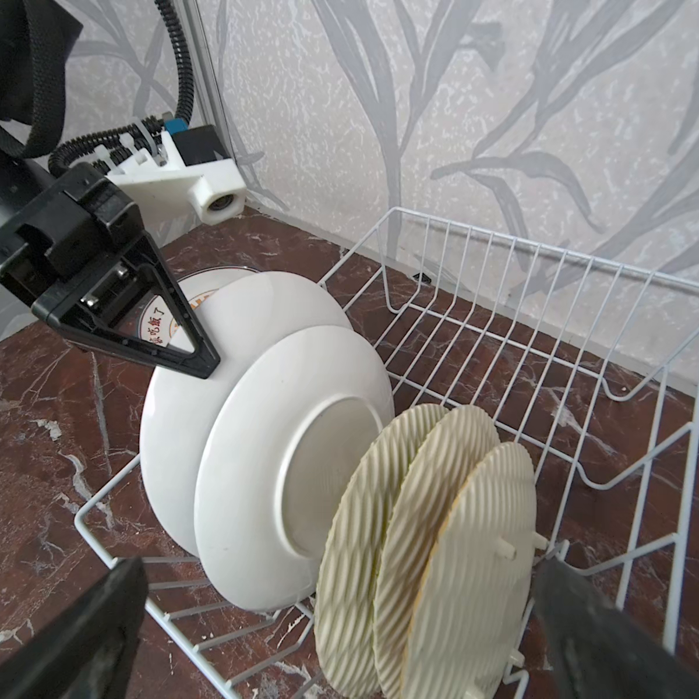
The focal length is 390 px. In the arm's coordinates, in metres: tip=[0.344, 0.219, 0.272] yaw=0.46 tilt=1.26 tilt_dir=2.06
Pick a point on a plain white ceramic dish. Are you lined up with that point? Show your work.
Plain white ceramic dish: pixel (304, 416)
Where the gripper would land, going straight down: (363, 675)
Error right in the image ≈ -0.031 m
Error up in the image ≈ 0.122 m
Image right, in the arm's axes = (cos(yaw), sin(yaw)) = (cos(0.46), sin(0.46)) = (0.896, 0.444)
Image up, in the arm's axes = (-sin(yaw), cos(yaw)) = (-0.444, 0.896)
Move = error right * image right + error up * image up = -0.031 * (0.896, 0.444) + 0.122 * (-0.444, 0.896) = (-0.082, 0.096) m
New position = tip + move = (0.344, 0.219) + (-0.082, 0.096) = (0.262, 0.315) m
Length of the move = sqrt((-0.082)^2 + 0.096^2) = 0.126 m
Lined up (within 0.02 m)? 0.126 >= 0.02, so no
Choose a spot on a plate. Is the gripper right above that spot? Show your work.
Plate: pixel (463, 435)
Where the gripper would land, going straight down: (363, 675)
Error right in the image ≈ 0.063 m
Error up in the image ≈ 0.096 m
Image right, in the arm's axes = (cos(yaw), sin(yaw)) = (cos(0.46), sin(0.46)) = (0.896, 0.444)
Image up, in the arm's axes = (-sin(yaw), cos(yaw)) = (-0.444, 0.896)
Move = error right * image right + error up * image up = 0.063 * (0.896, 0.444) + 0.096 * (-0.444, 0.896) = (0.014, 0.114) m
New position = tip + move = (0.344, 0.219) + (0.014, 0.114) = (0.358, 0.333) m
Length of the move = sqrt(0.014^2 + 0.114^2) = 0.115 m
Lined up (within 0.02 m)? 0.115 >= 0.02, so no
